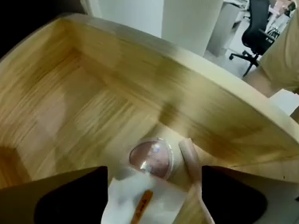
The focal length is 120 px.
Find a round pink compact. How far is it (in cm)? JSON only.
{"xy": [151, 158], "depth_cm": 13.2}
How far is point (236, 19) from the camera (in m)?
1.006
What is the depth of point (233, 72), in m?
1.408
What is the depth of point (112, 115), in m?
0.151
